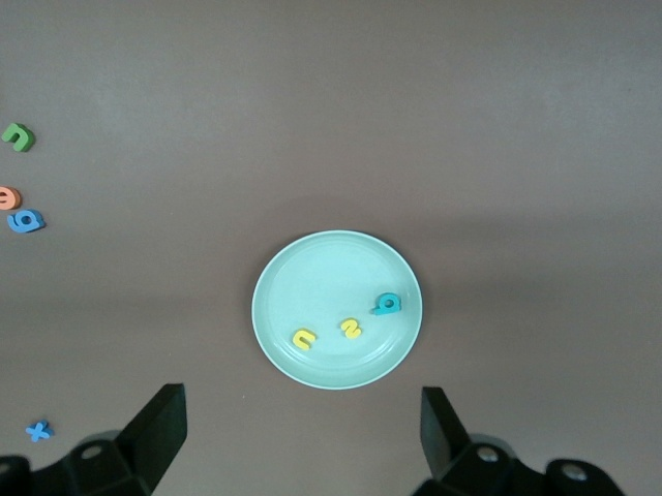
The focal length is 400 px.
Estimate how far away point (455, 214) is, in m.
0.465
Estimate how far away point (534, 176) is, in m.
0.456
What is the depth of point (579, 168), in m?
0.455
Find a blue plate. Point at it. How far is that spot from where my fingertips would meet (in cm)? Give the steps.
Where the fingertips would meet: pixel (307, 395), depth ≈ 16.4 cm
Blue plate: pixel (327, 279), depth ≈ 47.7 cm
Forward = object depth - fingertip depth = 47.7 - 16.4 = 31.3 cm
Right of the fingertips ≈ 0.3 cm
Down from the fingertips ≈ -2.4 cm
Total distance = √(forward² + right² + down²) = √(31.3² + 0.3² + (-2.4)²) = 31.4 cm
